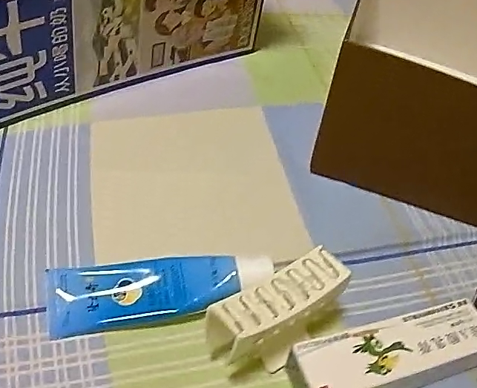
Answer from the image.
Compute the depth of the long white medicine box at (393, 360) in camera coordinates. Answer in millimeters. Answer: Around 293 mm.
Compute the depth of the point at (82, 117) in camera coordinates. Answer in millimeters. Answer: Around 451 mm.
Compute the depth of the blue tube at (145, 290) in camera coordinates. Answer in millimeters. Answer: Around 331 mm.
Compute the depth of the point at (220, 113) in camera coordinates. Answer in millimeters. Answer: Around 473 mm.
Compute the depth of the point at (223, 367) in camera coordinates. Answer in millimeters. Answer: Around 309 mm.
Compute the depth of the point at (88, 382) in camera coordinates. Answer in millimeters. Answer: Around 292 mm.
